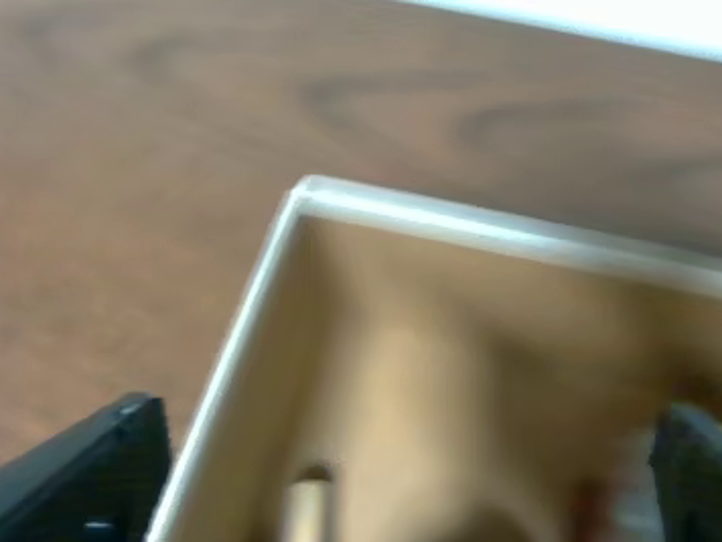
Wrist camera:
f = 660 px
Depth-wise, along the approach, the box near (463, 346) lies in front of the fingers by 16.2cm.
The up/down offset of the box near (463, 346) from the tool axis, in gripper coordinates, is 9.9cm down.
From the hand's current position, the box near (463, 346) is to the right.
